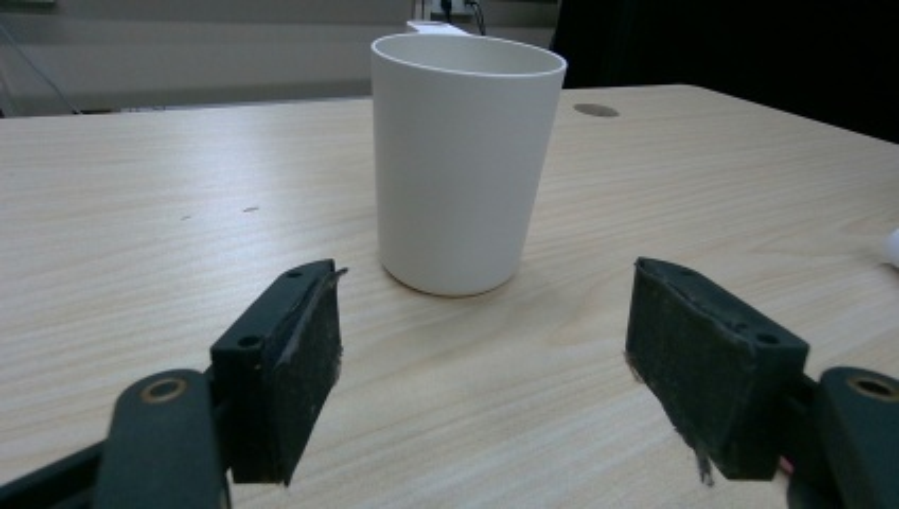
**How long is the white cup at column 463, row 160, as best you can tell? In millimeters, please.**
116

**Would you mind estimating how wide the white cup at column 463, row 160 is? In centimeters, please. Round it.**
7

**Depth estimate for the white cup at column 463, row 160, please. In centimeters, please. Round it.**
17

